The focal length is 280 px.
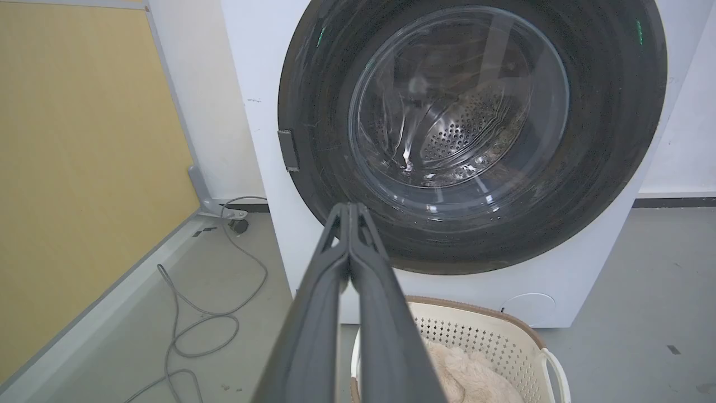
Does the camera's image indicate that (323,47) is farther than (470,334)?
No

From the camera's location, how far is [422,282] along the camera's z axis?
54.6cm

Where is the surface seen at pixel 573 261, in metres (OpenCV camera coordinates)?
(0.401, 0.121, 0.488)

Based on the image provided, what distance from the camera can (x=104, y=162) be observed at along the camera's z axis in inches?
27.99

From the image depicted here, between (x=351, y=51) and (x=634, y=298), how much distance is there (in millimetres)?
899

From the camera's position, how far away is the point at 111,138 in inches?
28.55

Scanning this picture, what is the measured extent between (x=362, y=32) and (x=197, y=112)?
2.826ft

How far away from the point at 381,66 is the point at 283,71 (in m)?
0.134

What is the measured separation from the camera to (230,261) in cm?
92.7

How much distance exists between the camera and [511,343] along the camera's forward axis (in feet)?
1.594

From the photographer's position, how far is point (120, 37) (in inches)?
28.76

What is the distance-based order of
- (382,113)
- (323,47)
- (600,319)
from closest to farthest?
(323,47) → (382,113) → (600,319)

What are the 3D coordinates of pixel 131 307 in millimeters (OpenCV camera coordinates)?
(-658, 330, 783)

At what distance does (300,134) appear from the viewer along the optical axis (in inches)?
15.39

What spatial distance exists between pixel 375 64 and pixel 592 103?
290 mm

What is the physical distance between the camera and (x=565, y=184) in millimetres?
393

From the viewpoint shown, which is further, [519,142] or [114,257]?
[114,257]

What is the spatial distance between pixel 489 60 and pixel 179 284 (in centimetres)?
99.6

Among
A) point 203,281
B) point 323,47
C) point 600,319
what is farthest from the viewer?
point 203,281

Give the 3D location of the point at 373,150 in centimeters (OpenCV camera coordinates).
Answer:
(3.1, -7.4, 46.2)

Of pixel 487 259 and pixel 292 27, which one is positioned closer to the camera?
pixel 292 27

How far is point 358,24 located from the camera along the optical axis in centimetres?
32.8

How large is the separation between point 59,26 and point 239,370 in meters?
0.888
